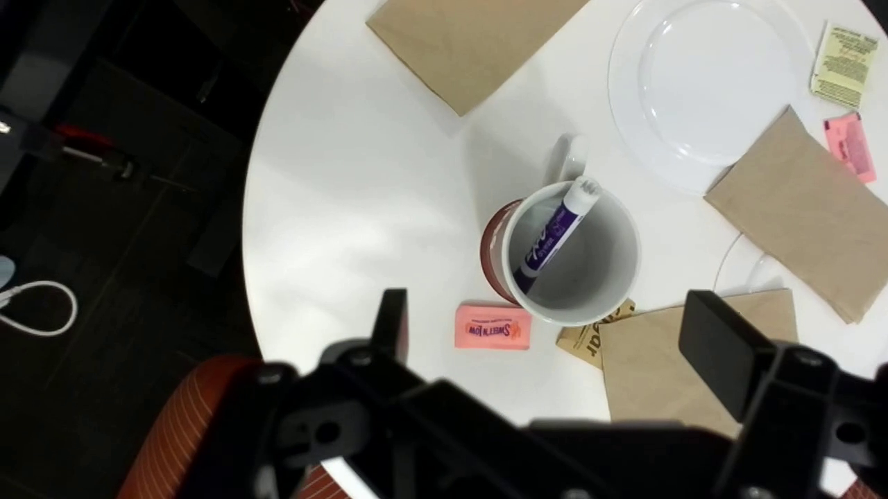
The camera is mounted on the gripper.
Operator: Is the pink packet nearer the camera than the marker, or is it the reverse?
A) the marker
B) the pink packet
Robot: A
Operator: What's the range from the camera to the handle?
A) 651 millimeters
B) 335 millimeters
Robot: B
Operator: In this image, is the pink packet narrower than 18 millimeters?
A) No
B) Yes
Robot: A
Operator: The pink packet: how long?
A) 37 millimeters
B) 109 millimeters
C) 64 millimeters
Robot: C
